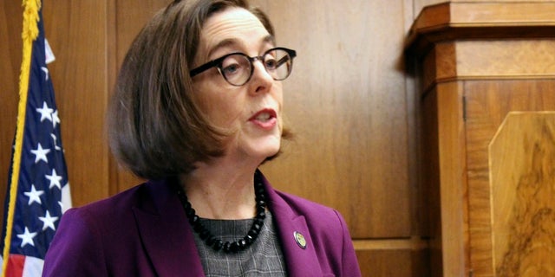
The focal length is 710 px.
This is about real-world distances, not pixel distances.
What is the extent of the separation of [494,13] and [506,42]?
14 cm

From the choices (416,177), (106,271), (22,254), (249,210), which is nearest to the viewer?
(106,271)

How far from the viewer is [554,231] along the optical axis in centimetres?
268

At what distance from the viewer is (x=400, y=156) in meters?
3.20

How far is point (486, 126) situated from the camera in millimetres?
2742

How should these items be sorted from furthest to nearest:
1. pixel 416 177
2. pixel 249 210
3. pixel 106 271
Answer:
pixel 416 177, pixel 249 210, pixel 106 271

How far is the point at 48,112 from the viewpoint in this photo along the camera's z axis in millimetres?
2811

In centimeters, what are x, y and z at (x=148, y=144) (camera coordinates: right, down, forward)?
(-27, 1, 146)

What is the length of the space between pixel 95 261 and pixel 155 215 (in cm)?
17

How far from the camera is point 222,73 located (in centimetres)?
147

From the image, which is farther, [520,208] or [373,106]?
[373,106]

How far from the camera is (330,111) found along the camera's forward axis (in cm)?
320

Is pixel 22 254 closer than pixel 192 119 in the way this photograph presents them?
No

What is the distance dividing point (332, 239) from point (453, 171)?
124cm

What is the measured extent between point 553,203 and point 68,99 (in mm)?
2084

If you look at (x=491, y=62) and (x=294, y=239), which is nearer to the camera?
(x=294, y=239)

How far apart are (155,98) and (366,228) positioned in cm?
189

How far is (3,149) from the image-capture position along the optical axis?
3.12 metres

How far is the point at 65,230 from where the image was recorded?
140 cm

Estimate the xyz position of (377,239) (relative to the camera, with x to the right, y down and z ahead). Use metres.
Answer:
(0.45, 0.45, 3.17)

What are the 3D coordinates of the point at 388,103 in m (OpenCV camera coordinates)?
(0.51, -0.16, 3.21)

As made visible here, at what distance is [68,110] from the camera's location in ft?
10.3

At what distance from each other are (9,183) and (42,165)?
0.48 ft
